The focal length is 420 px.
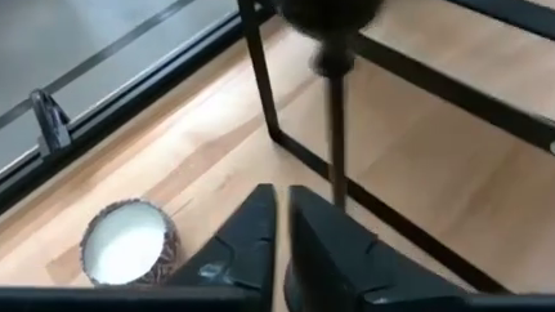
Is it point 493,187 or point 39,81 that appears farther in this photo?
point 39,81

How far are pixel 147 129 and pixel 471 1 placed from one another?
28.2 cm

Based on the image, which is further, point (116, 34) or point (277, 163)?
point (116, 34)

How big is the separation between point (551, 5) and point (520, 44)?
27mm

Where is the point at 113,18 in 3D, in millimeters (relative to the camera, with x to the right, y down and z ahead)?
(-774, -648, 1886)

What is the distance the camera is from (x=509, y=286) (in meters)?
0.255

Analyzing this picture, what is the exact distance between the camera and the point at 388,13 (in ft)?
0.594

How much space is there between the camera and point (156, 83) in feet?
1.183

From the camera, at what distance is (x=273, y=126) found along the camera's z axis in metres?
0.324

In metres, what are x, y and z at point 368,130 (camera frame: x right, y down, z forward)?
(0.070, -0.020, 0.329)

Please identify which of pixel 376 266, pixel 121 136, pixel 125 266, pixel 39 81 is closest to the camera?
pixel 376 266

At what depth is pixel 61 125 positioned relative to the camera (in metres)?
0.338

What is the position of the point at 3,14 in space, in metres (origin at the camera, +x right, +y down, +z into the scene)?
(-1.429, -0.734, 2.020)

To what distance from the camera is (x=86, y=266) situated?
0.845 feet

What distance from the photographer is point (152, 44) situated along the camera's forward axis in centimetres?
173.9

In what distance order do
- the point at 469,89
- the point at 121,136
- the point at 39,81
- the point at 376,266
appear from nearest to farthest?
the point at 376,266
the point at 469,89
the point at 121,136
the point at 39,81

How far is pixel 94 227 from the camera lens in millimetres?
270

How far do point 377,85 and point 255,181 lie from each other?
0.434 ft

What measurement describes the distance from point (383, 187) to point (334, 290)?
239 millimetres

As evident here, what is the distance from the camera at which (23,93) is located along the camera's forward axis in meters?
1.653

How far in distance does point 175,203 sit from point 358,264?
0.261 meters

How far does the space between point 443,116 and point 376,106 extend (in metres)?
0.050
